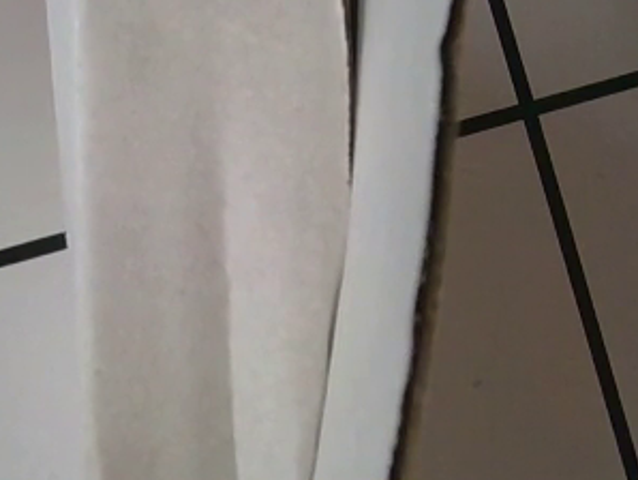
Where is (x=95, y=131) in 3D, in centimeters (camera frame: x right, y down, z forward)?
(-1.6, -0.8, 6.0)

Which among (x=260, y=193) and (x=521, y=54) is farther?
(x=521, y=54)

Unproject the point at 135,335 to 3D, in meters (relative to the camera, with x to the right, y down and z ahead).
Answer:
(-0.013, 0.007, 0.061)

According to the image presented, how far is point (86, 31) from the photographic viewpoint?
0.199 feet

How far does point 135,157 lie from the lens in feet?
0.199

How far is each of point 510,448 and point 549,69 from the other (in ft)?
0.308

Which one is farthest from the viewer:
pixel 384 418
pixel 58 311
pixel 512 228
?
pixel 512 228

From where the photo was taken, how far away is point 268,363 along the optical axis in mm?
62

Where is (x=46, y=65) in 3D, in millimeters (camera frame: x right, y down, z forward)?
(-63, -40, 188)

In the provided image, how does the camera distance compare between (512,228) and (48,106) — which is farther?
(512,228)

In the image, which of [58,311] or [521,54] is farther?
[521,54]

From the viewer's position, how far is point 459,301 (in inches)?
8.38

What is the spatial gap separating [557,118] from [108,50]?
0.583 ft

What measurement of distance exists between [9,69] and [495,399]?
0.459 ft

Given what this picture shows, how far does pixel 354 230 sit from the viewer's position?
6.1 cm

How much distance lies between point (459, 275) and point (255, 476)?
155 mm

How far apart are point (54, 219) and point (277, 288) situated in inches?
5.46

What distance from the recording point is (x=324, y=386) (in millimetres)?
62

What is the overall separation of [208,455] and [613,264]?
0.592 ft

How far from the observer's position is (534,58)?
22.1cm

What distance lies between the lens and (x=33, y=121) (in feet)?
0.614

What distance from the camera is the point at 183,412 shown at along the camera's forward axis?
62 mm

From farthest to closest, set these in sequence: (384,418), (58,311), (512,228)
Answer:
(512,228)
(58,311)
(384,418)
